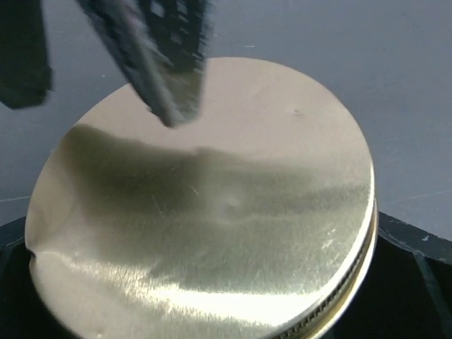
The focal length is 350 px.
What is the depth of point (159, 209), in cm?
7.7
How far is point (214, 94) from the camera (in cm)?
9.7
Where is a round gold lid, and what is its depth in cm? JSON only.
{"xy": [214, 236], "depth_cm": 7.3}
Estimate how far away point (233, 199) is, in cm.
7.7
